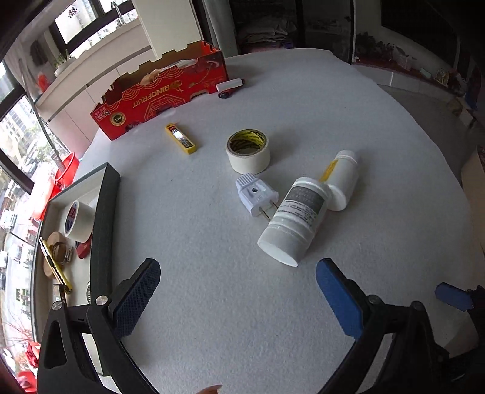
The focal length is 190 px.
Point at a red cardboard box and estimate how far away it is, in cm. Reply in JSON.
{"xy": [130, 104], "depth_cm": 28.3}
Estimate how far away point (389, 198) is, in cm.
16.2
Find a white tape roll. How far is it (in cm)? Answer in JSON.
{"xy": [246, 148], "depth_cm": 22.9}
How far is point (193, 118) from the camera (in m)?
0.291
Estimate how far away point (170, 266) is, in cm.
17.3
